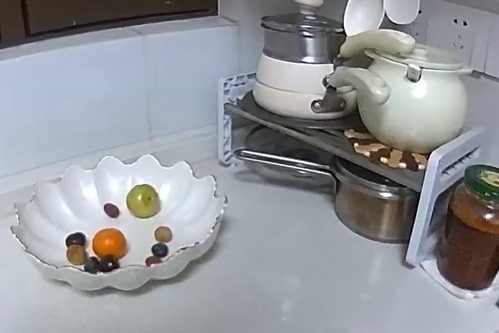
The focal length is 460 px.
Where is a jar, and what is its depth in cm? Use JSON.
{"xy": [482, 227], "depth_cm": 47.0}
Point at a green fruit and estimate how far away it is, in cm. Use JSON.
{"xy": [143, 200], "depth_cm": 66.4}
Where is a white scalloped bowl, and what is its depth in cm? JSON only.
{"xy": [64, 206], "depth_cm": 67.4}
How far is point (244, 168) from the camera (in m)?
0.831
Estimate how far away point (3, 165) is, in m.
0.695
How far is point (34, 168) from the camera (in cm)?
72.5
